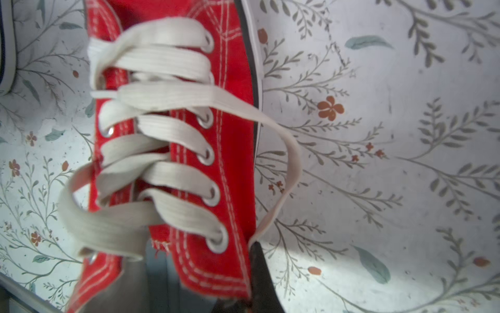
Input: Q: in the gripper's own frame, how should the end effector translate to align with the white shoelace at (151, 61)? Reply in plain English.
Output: Slide 0.039 m to the left and 0.087 m up.
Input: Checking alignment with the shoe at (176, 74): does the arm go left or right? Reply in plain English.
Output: My answer: left.
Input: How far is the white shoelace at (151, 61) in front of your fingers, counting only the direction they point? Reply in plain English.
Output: Roughly 0.015 m.
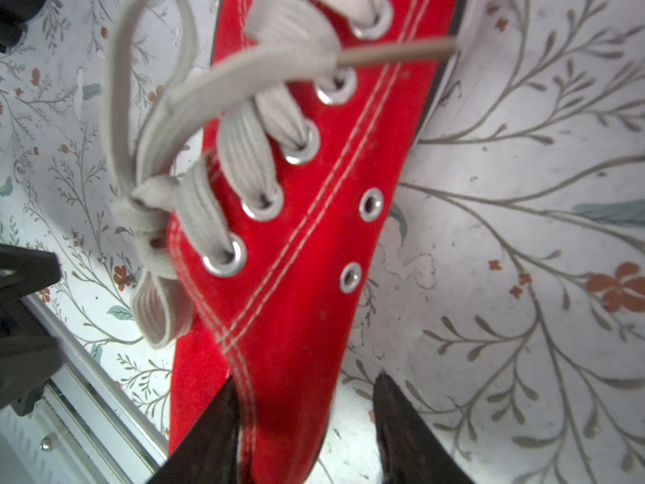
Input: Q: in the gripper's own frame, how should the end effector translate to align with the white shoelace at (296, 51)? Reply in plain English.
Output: Slide 0.004 m to the left and 0.096 m up.
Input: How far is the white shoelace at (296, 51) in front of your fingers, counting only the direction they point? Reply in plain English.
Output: Roughly 0.011 m.
